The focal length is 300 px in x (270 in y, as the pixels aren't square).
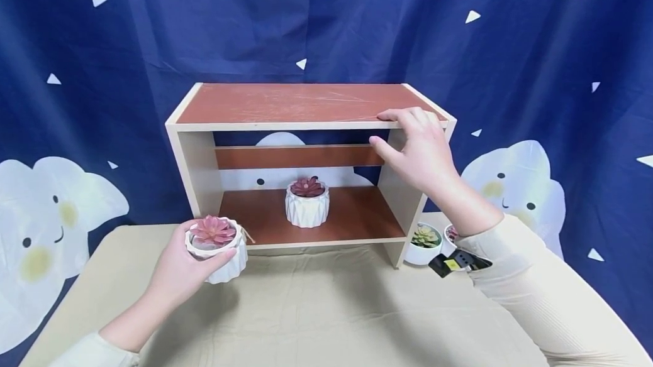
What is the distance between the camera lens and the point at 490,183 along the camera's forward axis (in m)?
0.820

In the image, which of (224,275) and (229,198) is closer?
(224,275)

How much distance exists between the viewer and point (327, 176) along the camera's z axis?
2.397ft

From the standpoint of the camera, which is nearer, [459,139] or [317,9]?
[317,9]

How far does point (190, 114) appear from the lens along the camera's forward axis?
40.3 cm

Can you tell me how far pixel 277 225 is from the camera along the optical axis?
613 mm

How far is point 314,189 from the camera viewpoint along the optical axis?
0.586 metres

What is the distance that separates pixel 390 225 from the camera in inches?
24.67

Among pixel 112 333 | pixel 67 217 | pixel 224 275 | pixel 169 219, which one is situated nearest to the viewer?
pixel 112 333

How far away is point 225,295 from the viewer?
23.30 inches

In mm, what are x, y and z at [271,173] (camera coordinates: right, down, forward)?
(-135, -27, 714)

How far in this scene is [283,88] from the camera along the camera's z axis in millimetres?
529

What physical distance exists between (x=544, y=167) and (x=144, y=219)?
0.940 m

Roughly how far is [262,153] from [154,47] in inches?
11.21

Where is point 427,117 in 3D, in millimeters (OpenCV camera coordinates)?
(135, -99, 401)

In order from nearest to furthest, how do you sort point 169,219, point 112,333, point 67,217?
point 112,333 < point 67,217 < point 169,219

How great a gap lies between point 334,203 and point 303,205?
0.468 ft

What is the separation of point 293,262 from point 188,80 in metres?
0.466

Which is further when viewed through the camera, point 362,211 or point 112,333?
point 362,211

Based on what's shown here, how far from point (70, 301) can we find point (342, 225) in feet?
1.807

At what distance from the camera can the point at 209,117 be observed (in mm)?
398

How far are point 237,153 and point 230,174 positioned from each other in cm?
10.2

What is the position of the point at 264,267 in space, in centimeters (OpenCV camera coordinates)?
(-13.8, 20.7, 65.7)
